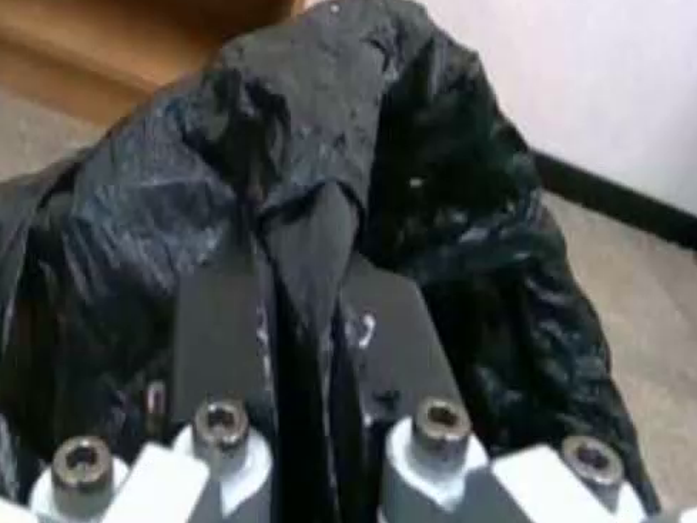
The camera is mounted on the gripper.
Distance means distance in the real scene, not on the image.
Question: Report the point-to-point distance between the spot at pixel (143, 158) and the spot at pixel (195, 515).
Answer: Best guess: 7.3 centimeters.

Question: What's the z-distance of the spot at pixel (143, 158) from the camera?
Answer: About 13.2 centimeters.

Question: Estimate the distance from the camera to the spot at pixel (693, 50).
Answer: I'd say 126.2 centimeters.

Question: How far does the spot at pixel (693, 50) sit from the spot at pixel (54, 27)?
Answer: My estimate is 101.9 centimeters.

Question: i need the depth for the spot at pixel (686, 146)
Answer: 132.1 centimeters or so.

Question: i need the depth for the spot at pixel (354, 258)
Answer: About 12.2 centimeters.

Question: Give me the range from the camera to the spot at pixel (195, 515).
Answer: Somewhere near 7.3 centimeters.

